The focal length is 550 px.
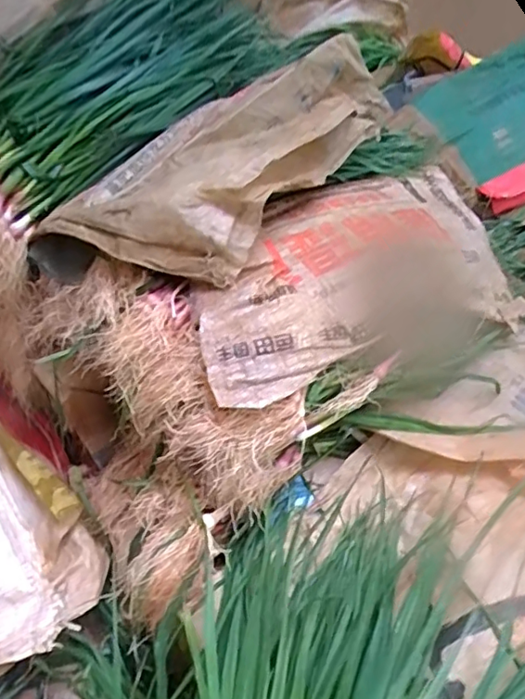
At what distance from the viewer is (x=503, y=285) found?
0.819 metres

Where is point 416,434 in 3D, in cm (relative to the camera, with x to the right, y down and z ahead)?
(17.9, 9.9, 64.8)

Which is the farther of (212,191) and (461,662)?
(212,191)

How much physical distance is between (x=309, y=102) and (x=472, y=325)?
386 mm

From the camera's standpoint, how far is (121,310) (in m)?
0.623

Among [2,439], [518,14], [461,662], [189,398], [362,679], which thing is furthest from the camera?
[518,14]

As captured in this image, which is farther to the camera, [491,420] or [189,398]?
[491,420]

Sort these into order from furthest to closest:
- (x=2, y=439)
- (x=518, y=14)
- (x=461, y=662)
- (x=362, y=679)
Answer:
(x=518, y=14)
(x=2, y=439)
(x=461, y=662)
(x=362, y=679)

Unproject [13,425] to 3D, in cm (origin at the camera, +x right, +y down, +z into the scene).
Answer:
(-41.4, 12.6, 92.1)

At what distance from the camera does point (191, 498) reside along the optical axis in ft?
2.005

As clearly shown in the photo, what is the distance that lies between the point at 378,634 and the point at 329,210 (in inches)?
19.21

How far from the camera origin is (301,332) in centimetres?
57.9

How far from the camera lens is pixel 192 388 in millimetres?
577

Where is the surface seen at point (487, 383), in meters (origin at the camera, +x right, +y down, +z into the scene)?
(0.288, 0.043, 0.710)

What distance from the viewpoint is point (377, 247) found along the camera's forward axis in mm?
677

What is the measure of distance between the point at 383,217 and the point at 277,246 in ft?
0.563

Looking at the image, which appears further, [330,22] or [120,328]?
[330,22]

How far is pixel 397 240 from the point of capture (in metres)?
0.699

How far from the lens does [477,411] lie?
696 millimetres

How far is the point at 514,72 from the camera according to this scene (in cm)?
115.1

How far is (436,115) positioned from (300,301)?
0.690 m

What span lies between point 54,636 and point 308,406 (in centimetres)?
39.9

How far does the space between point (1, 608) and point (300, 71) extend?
0.785 meters
